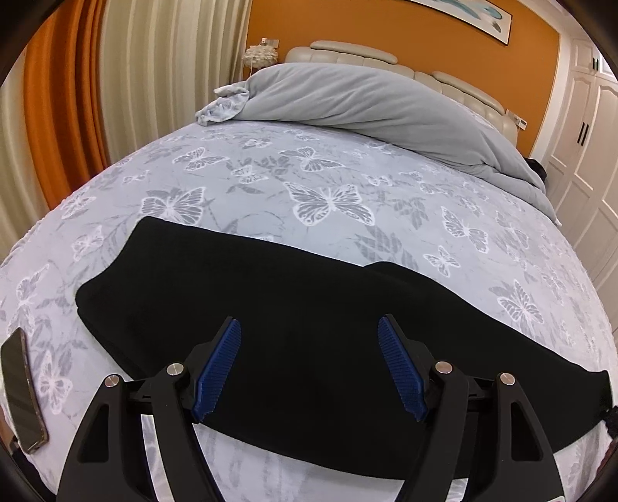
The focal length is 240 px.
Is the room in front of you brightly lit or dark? Brightly lit.
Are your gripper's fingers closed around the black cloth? No, they're open.
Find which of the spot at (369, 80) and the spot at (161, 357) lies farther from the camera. the spot at (369, 80)
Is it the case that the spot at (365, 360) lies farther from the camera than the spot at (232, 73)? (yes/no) no
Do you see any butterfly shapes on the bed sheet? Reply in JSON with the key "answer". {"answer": "yes"}
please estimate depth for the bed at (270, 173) approx. 44.4 centimeters
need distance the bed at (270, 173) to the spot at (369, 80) approx. 54.6 centimeters
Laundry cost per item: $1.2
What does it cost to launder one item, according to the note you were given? $1.2
